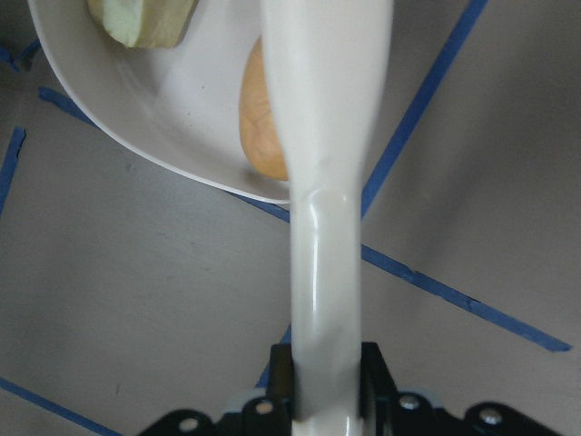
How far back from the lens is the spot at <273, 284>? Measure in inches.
Its depth is about 12.8 in.
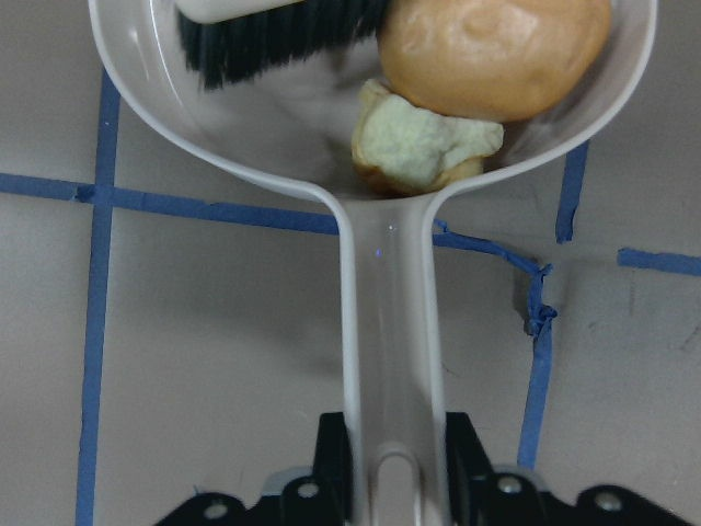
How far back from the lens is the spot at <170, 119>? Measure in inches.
Its depth is about 7.9 in.
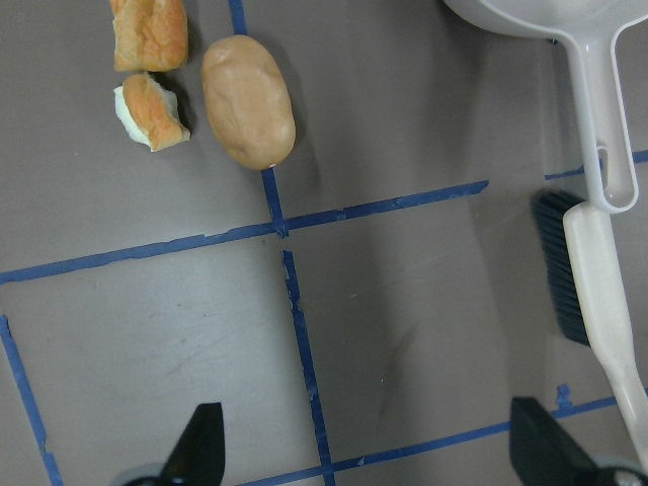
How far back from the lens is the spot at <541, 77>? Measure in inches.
Its depth is about 15.4 in.
